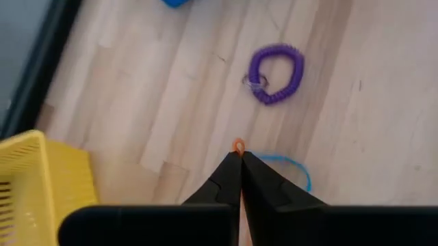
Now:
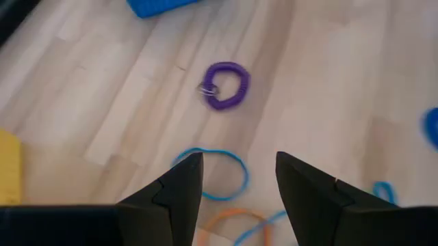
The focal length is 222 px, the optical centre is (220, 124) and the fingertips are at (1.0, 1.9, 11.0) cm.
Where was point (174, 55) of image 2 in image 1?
[213, 45]
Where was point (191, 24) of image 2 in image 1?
[229, 3]
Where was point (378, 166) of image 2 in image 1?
out of view
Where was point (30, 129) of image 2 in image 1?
[93, 140]
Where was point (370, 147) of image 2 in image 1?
out of view
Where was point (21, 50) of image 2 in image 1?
[74, 65]
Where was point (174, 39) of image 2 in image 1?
[211, 25]
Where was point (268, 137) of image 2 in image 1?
[332, 132]
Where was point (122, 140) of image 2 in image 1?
[171, 146]
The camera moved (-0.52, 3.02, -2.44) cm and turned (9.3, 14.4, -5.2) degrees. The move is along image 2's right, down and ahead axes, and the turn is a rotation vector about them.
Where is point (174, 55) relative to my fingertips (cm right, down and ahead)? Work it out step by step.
In image 1: (213, 45)
Lens distortion: small
With the camera's turn undone = (213, 45) rotated by (-9.3, -14.4, 5.2) degrees = (163, 79)
Parallax in y = 79 - 55 = 24 px
Pixels from centre = 79 - 124 = -45 px
Depth = (focal length * move down - pixels from centre * move ahead) / parallax = (222 * 3.02 - (-45) * (-2.44)) / 24 = (670.44 - 109.8) / 24 = 560.64 / 24 = 23.4 cm
Right of the camera = (x - centre x) * depth / focal length = (174 - 220) * 23.4 / 222 = -4.8 cm
Down from the camera = (y - centre y) * depth / focal length = (55 - 124) * 23.4 / 222 = -7.3 cm
Offset = (right, down, depth) - fingertips = (-4.8, -7.3, 23.4) - (1.0, 1.9, 11.0) = (-5.8, -9.2, 12.4) cm
Between the fingers? no
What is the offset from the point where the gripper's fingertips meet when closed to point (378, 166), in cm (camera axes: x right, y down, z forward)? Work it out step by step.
In image 1: out of view, so can't triangulate
Depth by eye ≈ 21.6 cm
Right of the camera = (x - centre x) * depth / focal length = (378 - 220) * 21.6 / 222 = 15.4 cm
Down from the camera = (y - centre y) * depth / focal length = (166 - 124) * 21.6 / 222 = 4.1 cm
Offset = (right, down, depth) - fingertips = (15.4, 4.1, 21.6) - (1.0, 1.9, 11.0) = (14.4, 2.2, 10.6) cm
Between the fingers? no
